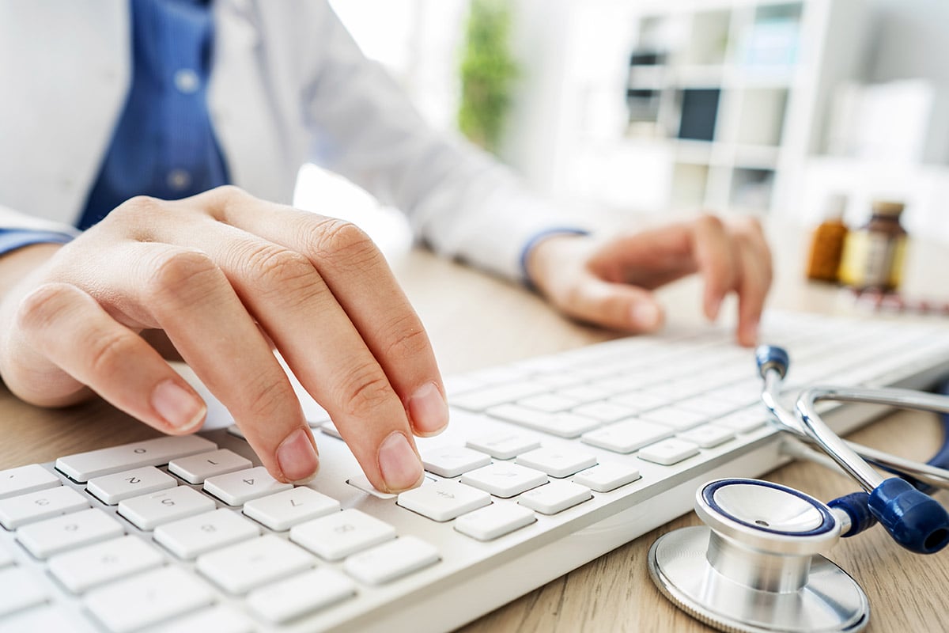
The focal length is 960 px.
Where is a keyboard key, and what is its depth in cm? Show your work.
Location: (130, 456)
Edges: (58, 470), (213, 443)
Apparent size = sqrt((213 - 58)^2 + (470 - 443)^2) = 157 px
Actual size ≈ 3.2 cm
Distance = focal length * actual size / apparent size = 960 * 3.2 / 157 = 19.6 cm
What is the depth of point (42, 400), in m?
0.229
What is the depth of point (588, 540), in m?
0.183
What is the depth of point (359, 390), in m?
0.197
